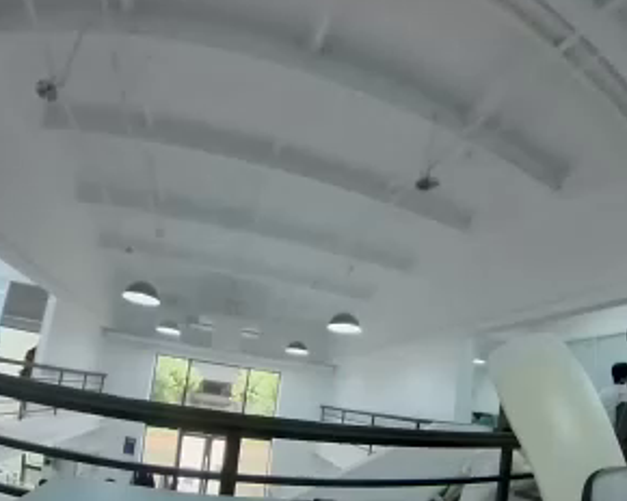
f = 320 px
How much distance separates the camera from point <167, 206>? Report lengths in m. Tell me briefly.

5.15m.

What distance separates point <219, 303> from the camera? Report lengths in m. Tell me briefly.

It's about 7.30m away.

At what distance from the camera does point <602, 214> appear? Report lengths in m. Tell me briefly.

3.39m.

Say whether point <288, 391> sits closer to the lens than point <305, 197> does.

no

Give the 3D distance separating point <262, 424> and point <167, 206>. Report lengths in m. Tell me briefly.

Around 4.82m, point to point.

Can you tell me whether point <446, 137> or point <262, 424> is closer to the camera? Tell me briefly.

Point <262, 424> sits closer.

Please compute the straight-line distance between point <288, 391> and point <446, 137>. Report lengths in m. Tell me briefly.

5.89m

